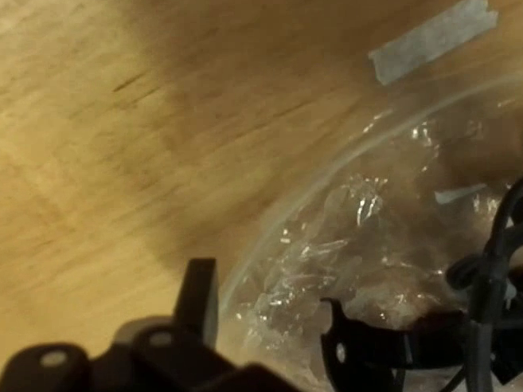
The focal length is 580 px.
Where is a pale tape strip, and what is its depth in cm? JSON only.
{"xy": [432, 38], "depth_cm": 19.6}
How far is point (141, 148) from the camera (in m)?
0.210
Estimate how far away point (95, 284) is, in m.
0.239
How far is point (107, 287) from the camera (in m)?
0.240
